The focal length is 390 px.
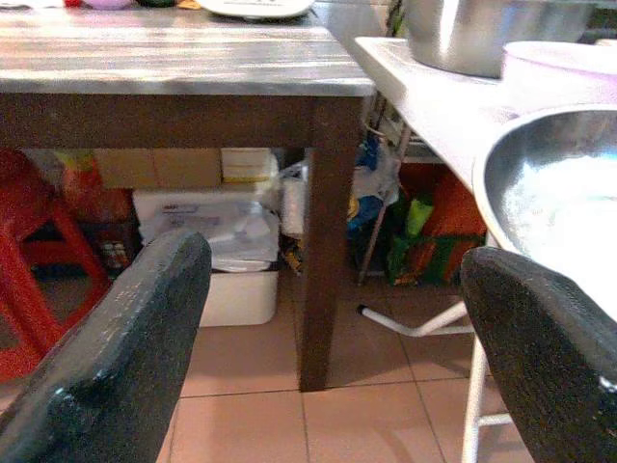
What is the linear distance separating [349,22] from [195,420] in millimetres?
1063

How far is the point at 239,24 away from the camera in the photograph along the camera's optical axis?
0.716 meters

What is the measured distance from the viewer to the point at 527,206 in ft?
0.681

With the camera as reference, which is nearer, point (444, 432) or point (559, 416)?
point (559, 416)

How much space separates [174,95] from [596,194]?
41.5 cm

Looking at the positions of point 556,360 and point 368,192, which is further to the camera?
point 368,192

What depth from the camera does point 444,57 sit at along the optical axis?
0.539 m

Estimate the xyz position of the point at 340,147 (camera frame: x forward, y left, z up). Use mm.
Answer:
(530, -38, 113)

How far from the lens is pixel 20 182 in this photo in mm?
748

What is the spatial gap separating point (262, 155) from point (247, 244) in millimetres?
270

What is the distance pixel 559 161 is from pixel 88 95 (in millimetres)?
466

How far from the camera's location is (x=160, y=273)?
7.4cm

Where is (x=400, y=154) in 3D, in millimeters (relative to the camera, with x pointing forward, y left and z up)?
(885, -198, 172)

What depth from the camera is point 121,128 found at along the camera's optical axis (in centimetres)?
47.6

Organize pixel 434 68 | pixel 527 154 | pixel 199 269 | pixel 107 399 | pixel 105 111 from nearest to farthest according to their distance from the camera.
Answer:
pixel 107 399 < pixel 199 269 < pixel 527 154 < pixel 105 111 < pixel 434 68

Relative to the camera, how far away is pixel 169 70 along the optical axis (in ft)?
1.487

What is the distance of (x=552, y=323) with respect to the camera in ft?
0.221

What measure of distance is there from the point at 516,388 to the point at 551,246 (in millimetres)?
142

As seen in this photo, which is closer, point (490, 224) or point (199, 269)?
point (199, 269)

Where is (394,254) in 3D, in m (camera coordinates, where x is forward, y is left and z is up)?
(1.078, -0.225, -0.064)

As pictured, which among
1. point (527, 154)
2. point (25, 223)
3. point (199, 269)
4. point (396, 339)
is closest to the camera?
point (199, 269)

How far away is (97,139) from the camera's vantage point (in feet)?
1.594

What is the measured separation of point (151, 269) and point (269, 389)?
920mm
